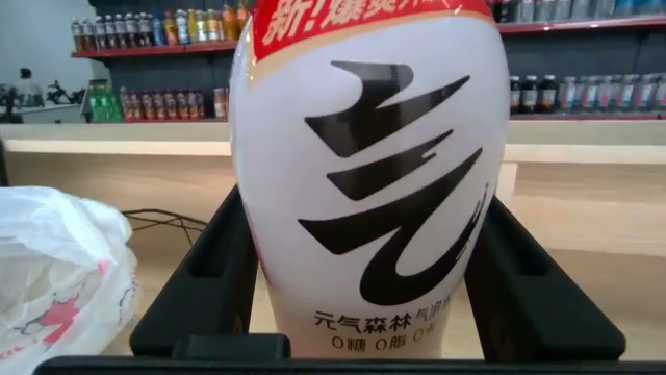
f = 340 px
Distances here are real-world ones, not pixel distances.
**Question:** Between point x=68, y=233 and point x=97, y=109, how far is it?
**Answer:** 212.5 cm

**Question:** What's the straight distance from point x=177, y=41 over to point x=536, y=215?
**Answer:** 199.2 cm

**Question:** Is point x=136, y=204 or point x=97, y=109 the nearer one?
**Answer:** Point x=136, y=204

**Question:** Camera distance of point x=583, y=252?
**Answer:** 45.5 cm

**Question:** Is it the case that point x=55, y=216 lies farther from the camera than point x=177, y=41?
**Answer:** No

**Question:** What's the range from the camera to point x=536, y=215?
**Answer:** 45.9 cm

